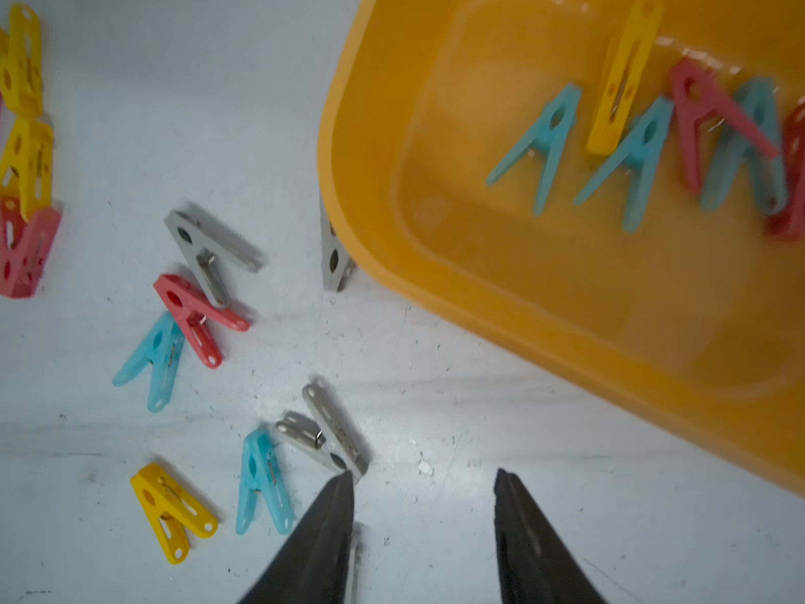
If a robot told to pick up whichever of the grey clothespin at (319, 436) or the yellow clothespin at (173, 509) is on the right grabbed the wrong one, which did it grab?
the yellow clothespin

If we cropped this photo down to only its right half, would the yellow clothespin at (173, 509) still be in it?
no

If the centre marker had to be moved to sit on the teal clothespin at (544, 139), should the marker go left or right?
right

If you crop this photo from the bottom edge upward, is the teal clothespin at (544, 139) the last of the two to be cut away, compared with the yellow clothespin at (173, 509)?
yes

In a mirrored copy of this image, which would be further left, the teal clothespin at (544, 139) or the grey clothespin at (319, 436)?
the teal clothespin

